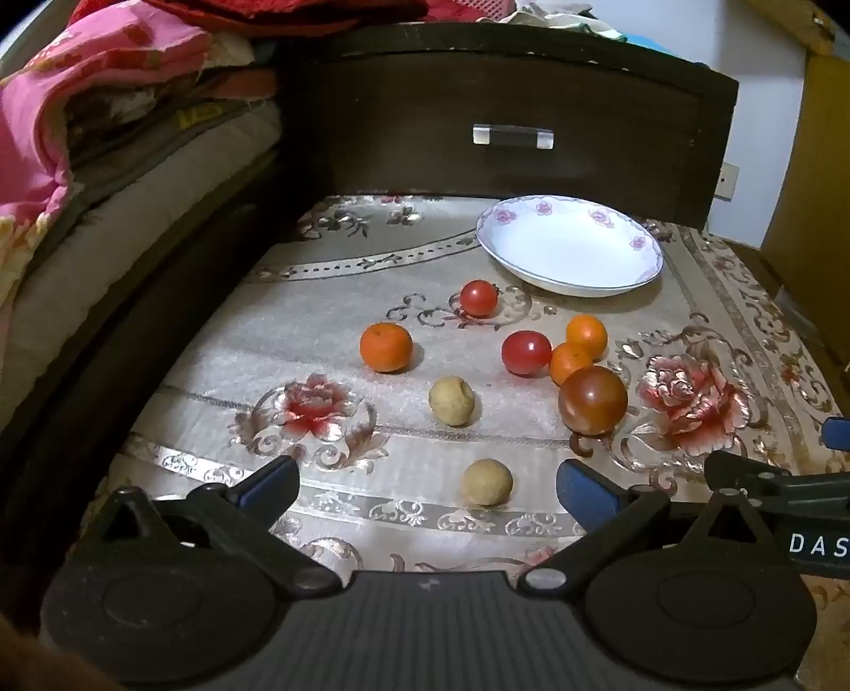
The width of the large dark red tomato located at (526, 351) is 3.2 centimetres.
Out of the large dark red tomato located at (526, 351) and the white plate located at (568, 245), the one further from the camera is the white plate.
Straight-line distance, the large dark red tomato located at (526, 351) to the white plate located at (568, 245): 18.2 centimetres.
